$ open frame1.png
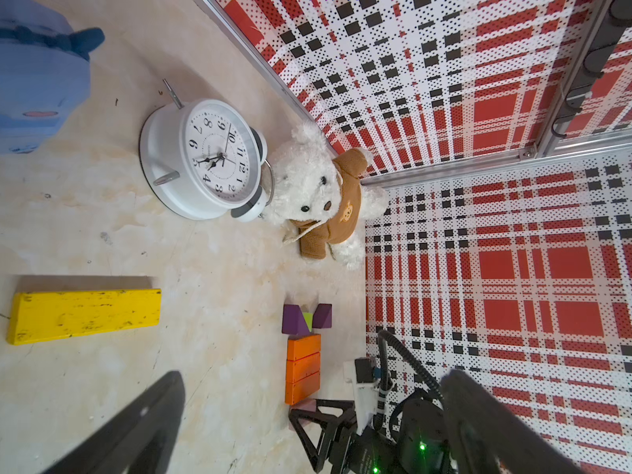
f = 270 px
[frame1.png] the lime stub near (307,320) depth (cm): 45.5
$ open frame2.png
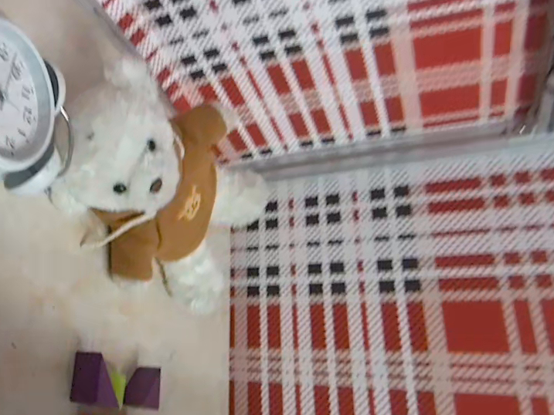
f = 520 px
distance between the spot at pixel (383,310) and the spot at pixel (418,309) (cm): 4.4
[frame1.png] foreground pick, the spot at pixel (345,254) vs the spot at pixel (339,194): spot at pixel (339,194)
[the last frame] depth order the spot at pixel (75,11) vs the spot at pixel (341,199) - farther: spot at pixel (341,199)
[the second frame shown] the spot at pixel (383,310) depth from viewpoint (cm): 86.0
